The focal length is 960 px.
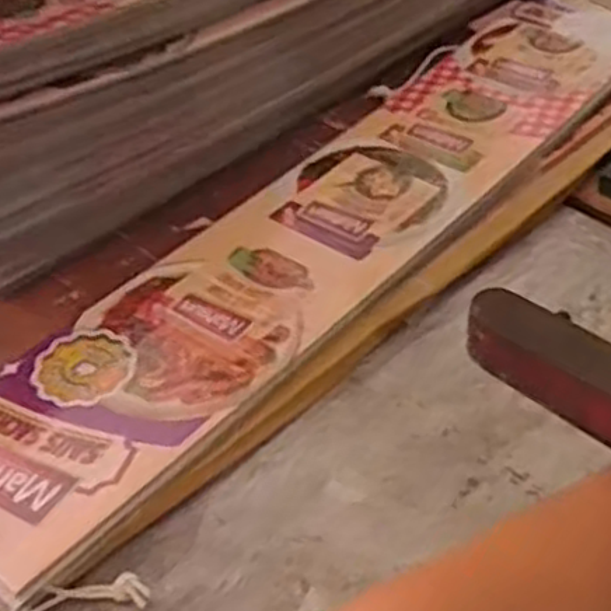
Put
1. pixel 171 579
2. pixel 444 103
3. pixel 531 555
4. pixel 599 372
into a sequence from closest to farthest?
pixel 531 555
pixel 599 372
pixel 171 579
pixel 444 103

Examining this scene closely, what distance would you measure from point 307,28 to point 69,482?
364 millimetres

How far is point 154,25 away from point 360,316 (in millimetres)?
230

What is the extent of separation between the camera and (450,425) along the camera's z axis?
51.1 cm

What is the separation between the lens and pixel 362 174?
2.138 feet

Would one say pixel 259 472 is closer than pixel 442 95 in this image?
Yes

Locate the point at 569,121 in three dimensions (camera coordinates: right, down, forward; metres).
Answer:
(0.191, -0.134, 0.670)

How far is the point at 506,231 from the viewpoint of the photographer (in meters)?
0.601

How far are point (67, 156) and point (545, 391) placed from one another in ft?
1.133

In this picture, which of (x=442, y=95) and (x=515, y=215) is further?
(x=442, y=95)

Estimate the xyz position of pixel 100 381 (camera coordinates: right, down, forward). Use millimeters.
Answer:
(-107, 40, 534)

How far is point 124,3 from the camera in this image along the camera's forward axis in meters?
0.610

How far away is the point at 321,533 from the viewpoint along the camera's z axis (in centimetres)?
47.4

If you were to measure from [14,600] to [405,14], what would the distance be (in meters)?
0.505

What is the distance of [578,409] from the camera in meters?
0.383

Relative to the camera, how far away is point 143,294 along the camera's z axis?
58.7 centimetres

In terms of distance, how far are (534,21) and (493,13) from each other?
0.038 metres

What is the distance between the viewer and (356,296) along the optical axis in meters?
0.563

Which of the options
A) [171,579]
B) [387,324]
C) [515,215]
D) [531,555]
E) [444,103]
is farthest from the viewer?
[444,103]

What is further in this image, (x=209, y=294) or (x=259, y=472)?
(x=209, y=294)

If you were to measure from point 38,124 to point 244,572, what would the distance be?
11.45 inches

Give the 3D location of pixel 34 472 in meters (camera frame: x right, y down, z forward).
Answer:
(-0.129, 0.080, 0.493)

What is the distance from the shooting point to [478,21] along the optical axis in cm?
78.7
